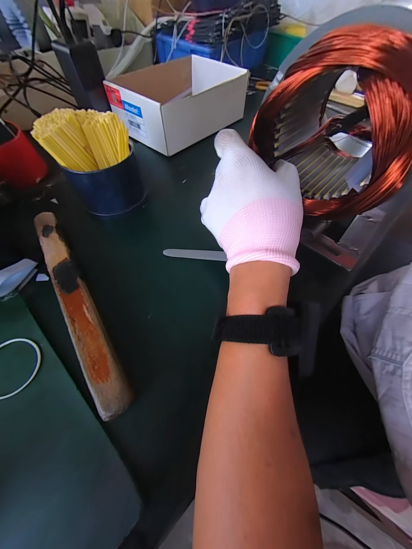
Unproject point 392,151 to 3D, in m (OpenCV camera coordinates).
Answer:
(0.139, -0.092, 0.149)

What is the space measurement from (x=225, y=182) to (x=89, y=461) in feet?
0.850

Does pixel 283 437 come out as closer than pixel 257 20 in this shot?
Yes

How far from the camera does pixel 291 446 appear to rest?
13.4 centimetres

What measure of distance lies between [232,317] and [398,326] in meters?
0.189

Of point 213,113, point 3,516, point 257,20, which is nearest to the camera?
point 3,516

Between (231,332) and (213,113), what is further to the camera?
(213,113)

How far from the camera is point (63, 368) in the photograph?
0.642 ft

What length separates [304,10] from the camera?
0.567m

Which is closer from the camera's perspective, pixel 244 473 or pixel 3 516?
pixel 244 473

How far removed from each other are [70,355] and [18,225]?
229 millimetres

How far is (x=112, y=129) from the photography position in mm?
273

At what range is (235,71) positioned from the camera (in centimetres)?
43.3

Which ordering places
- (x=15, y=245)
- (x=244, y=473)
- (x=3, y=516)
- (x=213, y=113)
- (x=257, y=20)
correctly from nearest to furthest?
1. (x=244, y=473)
2. (x=3, y=516)
3. (x=15, y=245)
4. (x=213, y=113)
5. (x=257, y=20)

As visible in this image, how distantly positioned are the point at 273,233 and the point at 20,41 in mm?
968

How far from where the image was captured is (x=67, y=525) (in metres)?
0.141

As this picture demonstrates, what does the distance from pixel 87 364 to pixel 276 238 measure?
0.202 m

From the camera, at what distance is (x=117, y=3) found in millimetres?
518

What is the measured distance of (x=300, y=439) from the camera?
13.9cm

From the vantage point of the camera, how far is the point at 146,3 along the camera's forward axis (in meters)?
0.536

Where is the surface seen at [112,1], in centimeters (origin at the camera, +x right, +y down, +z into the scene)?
(-23.8, -69.8, 51.1)

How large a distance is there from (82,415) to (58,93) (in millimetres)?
584

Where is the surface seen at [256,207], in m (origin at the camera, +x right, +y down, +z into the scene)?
(0.043, -0.057, 0.169)
